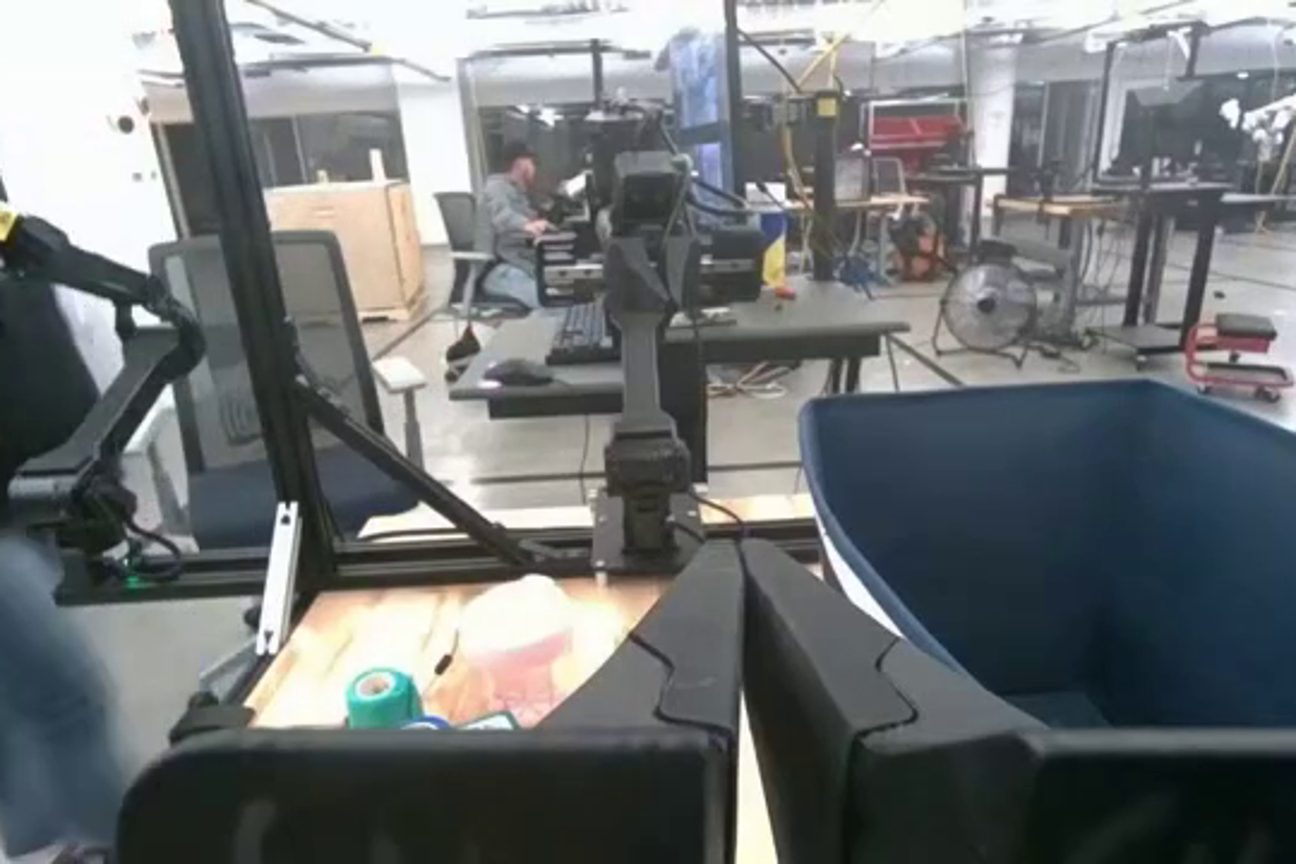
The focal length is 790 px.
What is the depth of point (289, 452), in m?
0.779
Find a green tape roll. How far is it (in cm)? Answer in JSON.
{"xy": [385, 706], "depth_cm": 59.7}
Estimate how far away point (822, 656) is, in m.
0.071
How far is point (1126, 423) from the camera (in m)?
0.574
